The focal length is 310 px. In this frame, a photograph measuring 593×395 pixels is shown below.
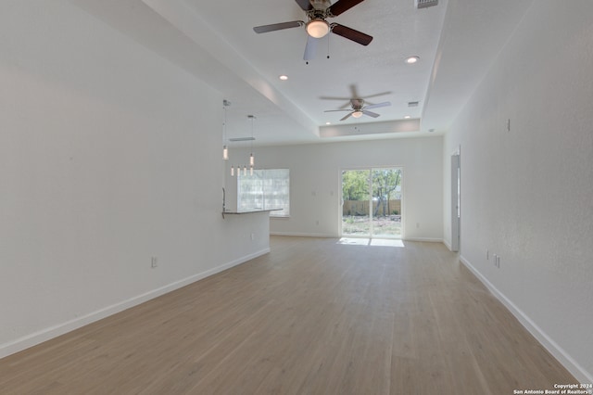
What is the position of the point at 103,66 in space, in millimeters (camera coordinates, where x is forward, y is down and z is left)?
(2879, -1233, 1818)

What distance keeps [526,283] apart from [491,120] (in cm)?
198

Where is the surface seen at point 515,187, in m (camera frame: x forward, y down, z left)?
(2.97, -0.09, -2.13)

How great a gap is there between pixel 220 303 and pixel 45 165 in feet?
6.63

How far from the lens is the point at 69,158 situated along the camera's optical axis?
2.61m

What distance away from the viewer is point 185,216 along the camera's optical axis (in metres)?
4.00

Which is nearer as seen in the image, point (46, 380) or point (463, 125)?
point (46, 380)

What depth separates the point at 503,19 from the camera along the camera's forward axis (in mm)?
2727

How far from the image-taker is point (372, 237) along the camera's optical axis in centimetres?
840

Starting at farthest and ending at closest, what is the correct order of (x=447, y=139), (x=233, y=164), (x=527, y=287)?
(x=233, y=164) > (x=447, y=139) > (x=527, y=287)

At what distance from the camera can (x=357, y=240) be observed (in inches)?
313

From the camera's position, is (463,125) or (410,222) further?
(410,222)

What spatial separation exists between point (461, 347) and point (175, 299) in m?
2.82

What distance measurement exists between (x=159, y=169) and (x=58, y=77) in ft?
4.24

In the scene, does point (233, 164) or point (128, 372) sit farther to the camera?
point (233, 164)

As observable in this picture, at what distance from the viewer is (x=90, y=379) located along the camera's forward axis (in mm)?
1910

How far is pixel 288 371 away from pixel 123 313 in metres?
1.91

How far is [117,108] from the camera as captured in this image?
303 centimetres

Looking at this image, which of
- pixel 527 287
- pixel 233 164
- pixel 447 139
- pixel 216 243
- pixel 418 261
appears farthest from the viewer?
pixel 233 164

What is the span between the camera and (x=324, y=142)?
28.5 ft

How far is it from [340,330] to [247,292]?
1.42 m

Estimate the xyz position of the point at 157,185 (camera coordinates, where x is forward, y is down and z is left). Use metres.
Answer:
(3.54, -0.13, 1.61)

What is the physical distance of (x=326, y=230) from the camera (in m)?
8.77
